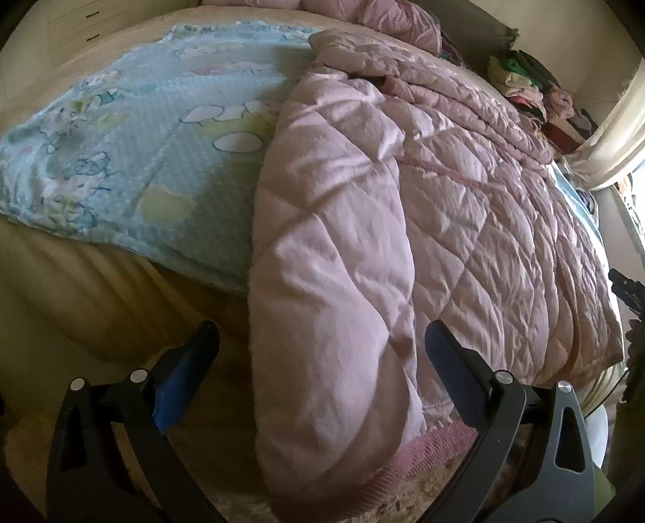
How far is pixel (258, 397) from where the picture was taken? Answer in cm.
8.1 centimetres
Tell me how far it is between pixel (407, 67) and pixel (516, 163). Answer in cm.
21.8 centimetres
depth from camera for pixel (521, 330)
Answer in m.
0.124 metres
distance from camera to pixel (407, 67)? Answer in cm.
22.4 centimetres
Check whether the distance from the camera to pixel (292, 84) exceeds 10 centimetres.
Yes
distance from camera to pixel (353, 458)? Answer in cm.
7.1 centimetres
